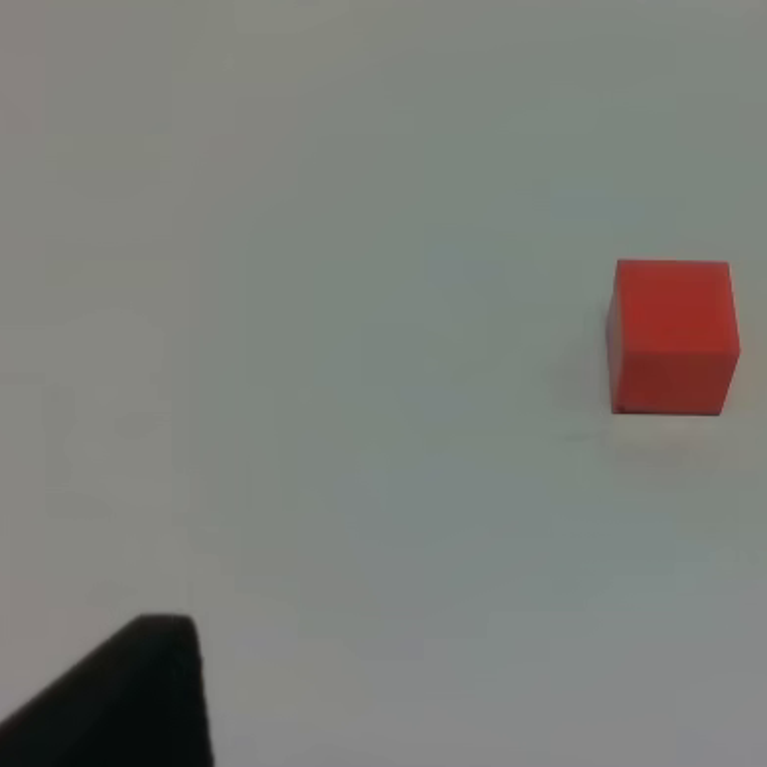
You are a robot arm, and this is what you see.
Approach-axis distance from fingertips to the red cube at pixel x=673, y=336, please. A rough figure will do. Around 24 cm.
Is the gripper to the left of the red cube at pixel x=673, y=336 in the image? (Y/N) Y.
